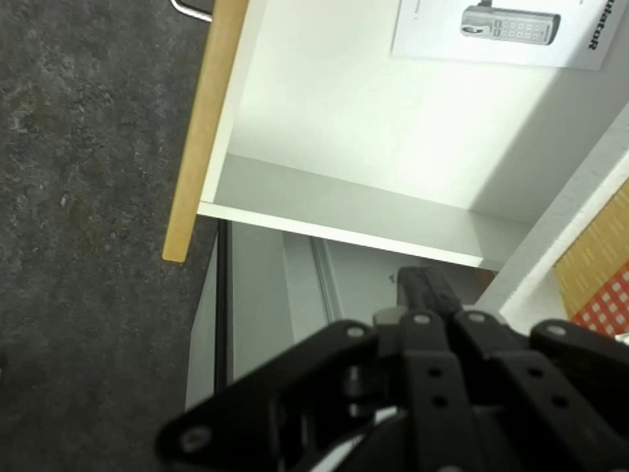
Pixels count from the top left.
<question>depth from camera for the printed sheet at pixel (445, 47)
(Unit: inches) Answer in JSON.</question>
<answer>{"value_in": 16.9}</answer>
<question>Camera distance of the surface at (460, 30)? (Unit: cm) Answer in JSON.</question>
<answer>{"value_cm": 42.1}</answer>
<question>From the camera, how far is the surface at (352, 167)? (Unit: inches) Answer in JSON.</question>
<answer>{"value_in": 19.8}</answer>
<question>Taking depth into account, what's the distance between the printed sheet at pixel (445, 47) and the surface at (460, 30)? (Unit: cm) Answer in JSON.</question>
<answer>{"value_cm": 1.9}</answer>
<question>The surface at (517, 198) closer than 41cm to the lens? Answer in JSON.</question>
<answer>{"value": false}</answer>
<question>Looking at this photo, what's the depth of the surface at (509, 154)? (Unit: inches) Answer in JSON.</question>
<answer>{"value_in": 20.4}</answer>
